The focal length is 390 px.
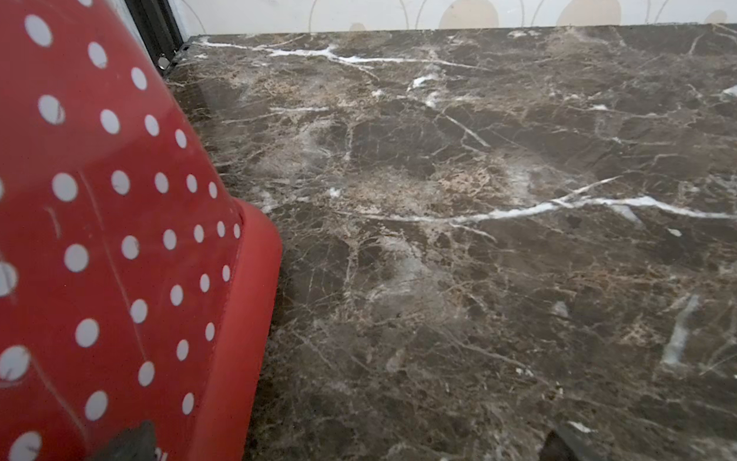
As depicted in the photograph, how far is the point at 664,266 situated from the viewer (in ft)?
0.687

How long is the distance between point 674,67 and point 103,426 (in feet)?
1.321

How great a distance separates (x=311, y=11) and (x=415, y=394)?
0.365m

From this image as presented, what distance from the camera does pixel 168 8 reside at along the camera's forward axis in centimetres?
39.3

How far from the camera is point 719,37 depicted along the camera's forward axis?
335 mm

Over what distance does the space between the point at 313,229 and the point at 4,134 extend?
163 millimetres

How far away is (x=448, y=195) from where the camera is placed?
244mm

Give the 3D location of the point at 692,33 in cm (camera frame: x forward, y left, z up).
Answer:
(34.2, -26.7, 15.3)

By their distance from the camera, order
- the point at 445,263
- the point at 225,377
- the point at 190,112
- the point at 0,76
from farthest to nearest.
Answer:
the point at 190,112 → the point at 445,263 → the point at 225,377 → the point at 0,76

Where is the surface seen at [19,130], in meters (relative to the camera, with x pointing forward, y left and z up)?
(0.079, 0.074, 0.020)

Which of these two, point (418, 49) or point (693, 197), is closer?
point (693, 197)

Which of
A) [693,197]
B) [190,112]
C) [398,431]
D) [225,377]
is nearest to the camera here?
[225,377]

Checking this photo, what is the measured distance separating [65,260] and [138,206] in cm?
2.7

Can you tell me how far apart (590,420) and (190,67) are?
37.6cm

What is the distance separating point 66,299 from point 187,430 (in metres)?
0.062

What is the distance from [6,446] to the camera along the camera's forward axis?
0.073m

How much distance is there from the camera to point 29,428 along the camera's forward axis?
0.253ft

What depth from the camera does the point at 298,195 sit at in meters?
0.249

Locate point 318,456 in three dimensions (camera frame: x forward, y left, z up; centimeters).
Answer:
(16.2, 2.1, -8.6)

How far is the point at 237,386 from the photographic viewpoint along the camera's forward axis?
5.79 inches

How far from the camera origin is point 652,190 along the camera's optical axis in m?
0.240

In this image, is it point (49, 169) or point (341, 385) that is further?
point (341, 385)

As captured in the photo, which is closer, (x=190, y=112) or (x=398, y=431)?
(x=398, y=431)
